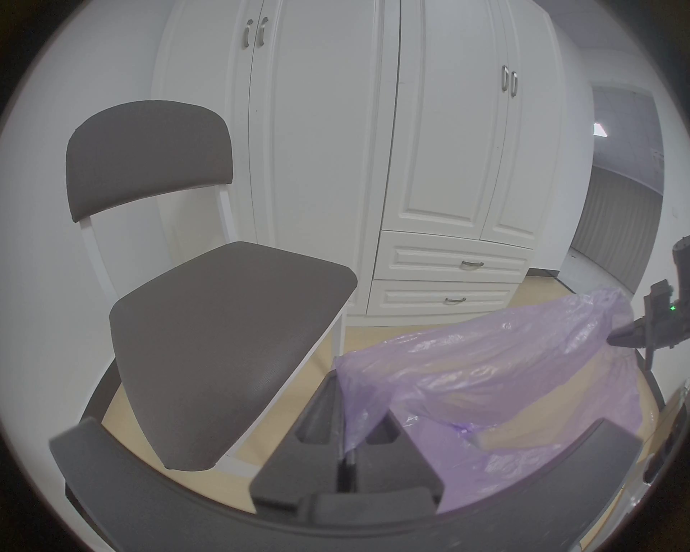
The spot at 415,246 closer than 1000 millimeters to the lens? Yep.
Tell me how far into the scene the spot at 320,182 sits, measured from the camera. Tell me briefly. The depth is 492 millimeters.
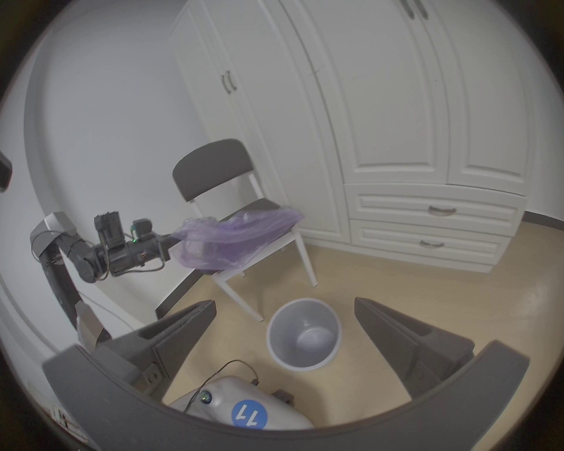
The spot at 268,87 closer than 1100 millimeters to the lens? Yep.
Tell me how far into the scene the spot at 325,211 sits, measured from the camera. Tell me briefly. The depth is 761 millimeters.
